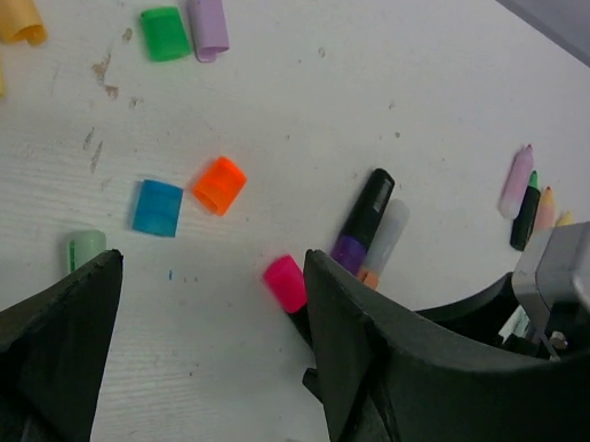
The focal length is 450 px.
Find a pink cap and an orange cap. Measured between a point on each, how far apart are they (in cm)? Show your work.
Pink cap: pixel (284, 275), depth ≈ 30.6 cm
Orange cap: pixel (222, 182), depth ≈ 28.9 cm
Difference across the image ≈ 7.6 cm
Depth difference = 30.6 - 28.9 = 1.7 cm
Distance = √(difference across the image² + depth difference²) = √(7.6² + 1.7²) = 7.8 cm
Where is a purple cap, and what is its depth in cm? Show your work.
Location: (207, 18)
Edge pixels: (191, 27), (224, 22)
Size in the image = √((224 - 191)² + (27 - 22)²) = 33 px
Actual size ≈ 2.3 cm
Distance = focal length × actual size / size in the image = 450 × 2.3 / 33 = 31.4 cm
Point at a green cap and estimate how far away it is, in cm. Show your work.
Location: (166, 41)
Edge pixels: (156, 8), (172, 58)
Size in the image = √((172 - 156)² + (58 - 8)²) = 52 px
Actual size ≈ 3.2 cm
Distance = focal length × actual size / size in the image = 450 × 3.2 / 52 = 27.7 cm
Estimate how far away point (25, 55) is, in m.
0.24
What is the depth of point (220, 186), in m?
0.29
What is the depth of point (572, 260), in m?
0.16
